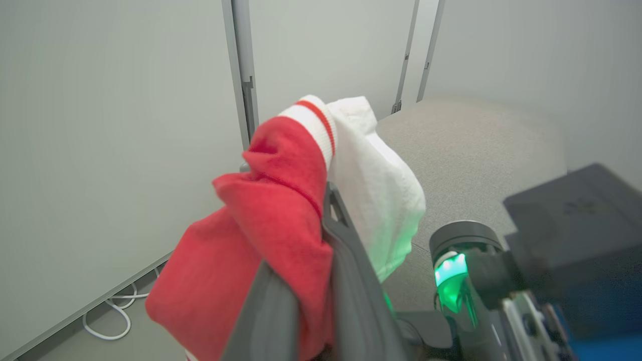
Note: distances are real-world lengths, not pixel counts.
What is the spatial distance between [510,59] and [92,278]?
1.716 meters

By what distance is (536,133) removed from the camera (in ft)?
2.585

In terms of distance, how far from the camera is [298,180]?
0.077m

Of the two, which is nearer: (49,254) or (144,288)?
(49,254)

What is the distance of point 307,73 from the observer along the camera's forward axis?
2.874 ft

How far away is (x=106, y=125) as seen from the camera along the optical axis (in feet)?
1.568

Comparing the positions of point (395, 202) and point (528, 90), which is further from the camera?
point (528, 90)

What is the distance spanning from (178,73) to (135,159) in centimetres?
21.8

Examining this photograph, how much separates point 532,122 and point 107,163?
129.9cm

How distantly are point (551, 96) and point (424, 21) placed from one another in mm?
715

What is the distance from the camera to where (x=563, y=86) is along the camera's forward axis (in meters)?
1.026

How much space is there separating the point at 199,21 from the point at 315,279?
671 millimetres

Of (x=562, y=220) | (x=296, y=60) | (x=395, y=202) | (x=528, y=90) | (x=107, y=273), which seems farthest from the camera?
(x=528, y=90)

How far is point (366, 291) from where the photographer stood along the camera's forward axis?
6.0 centimetres

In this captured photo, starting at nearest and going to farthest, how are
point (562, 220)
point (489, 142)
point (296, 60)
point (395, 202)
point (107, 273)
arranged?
1. point (562, 220)
2. point (395, 202)
3. point (107, 273)
4. point (489, 142)
5. point (296, 60)

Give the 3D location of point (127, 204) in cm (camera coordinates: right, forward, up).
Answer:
(-45.4, 55.9, -7.5)

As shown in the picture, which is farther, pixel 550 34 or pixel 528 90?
pixel 528 90

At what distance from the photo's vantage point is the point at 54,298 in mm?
494

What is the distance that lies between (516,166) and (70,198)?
3.209 ft

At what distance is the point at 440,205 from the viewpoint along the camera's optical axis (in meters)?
0.450

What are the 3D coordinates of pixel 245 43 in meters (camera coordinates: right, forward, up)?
(-0.205, 0.657, 0.350)

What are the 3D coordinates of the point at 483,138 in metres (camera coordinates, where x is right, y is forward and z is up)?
(0.458, 0.686, 0.098)

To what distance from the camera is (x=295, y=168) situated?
0.254ft
